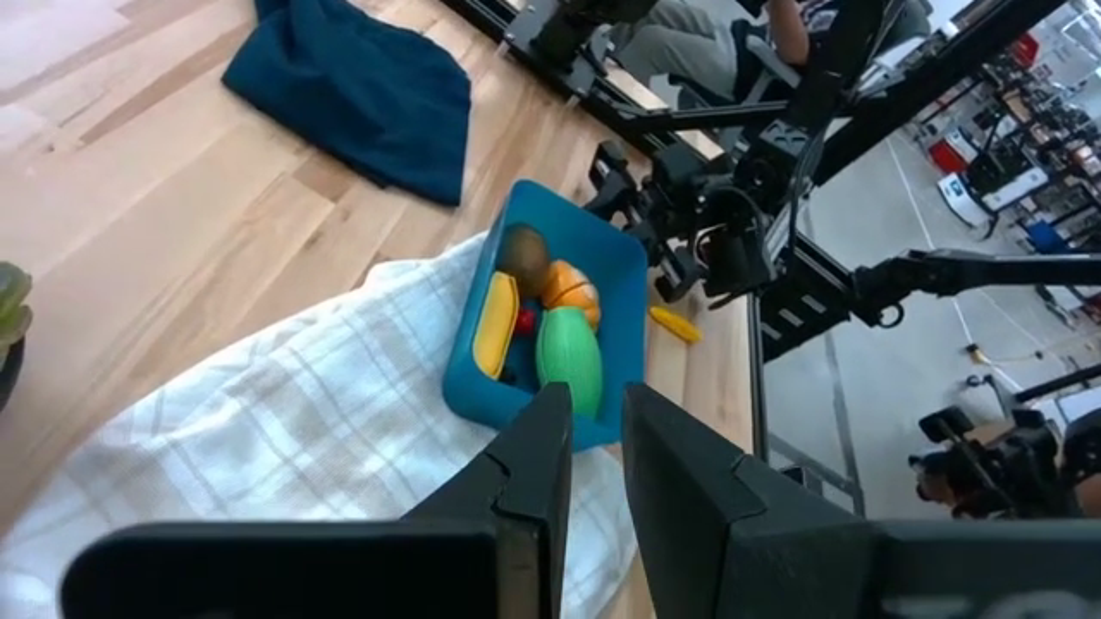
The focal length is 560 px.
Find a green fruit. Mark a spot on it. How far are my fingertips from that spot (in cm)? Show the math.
Where the fingertips would meet: pixel (605, 411), depth ≈ 11.0 cm
Green fruit: pixel (568, 349), depth ≈ 40.1 cm
Ahead = object depth − fingertip depth = 40.1 − 11.0 = 29.1 cm
Right of the fingertips ≈ 0.0 cm
Down from the fingertips ≈ 0.7 cm
Straight-line distance = √(ahead² + right² + down²) = √(29.1² + 0.0² + 0.7²) = 29.1 cm
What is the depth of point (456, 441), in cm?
36.2
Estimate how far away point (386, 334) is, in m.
0.361
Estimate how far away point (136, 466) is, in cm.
25.3
